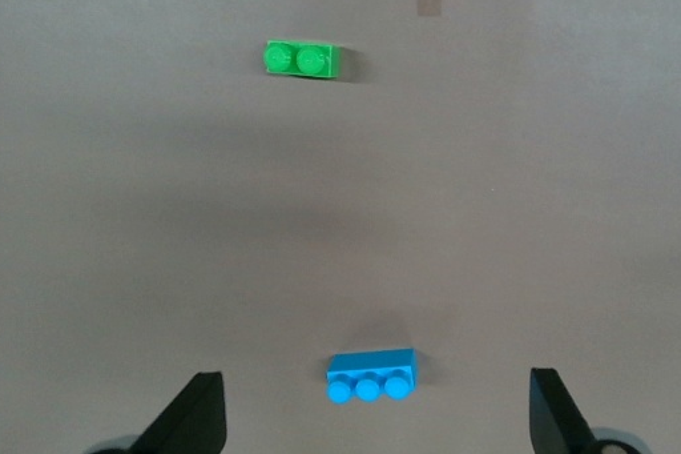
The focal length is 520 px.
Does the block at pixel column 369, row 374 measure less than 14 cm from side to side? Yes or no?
yes
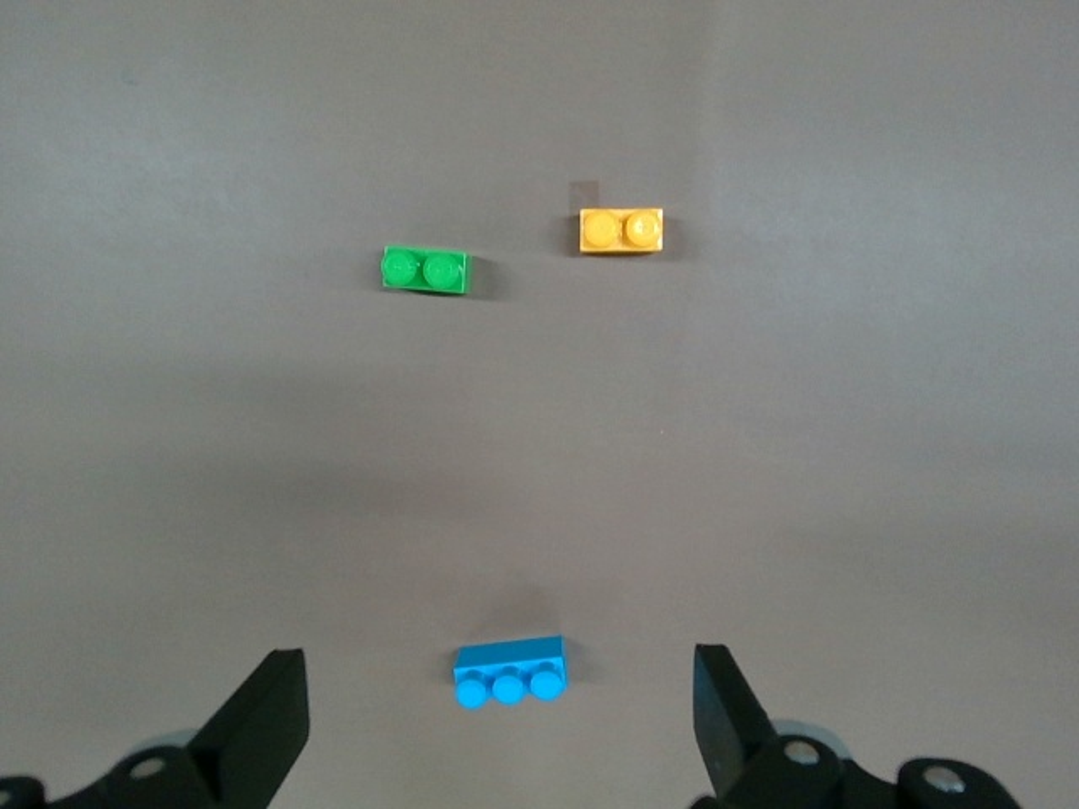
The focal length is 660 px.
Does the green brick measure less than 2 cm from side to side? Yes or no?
no
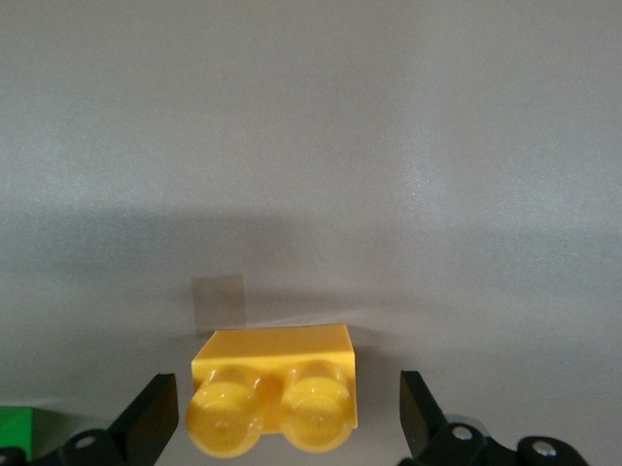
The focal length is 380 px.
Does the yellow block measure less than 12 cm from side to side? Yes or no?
yes
